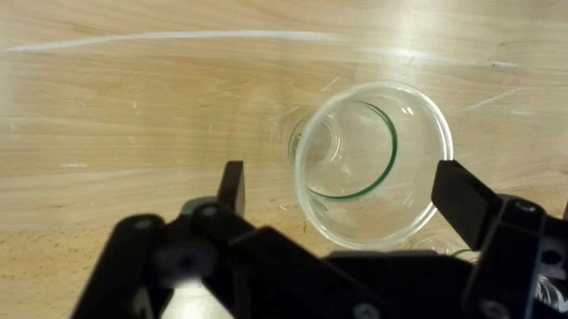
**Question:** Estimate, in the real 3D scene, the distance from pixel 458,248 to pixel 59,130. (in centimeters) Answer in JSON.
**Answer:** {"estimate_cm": 40.3}

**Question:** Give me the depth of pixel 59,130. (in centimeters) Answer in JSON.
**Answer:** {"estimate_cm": 24.4}

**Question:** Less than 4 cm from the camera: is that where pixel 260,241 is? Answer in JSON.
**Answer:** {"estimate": false}

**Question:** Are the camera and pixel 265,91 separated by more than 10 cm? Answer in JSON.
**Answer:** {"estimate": true}

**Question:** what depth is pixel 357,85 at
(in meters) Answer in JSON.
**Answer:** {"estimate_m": 0.293}

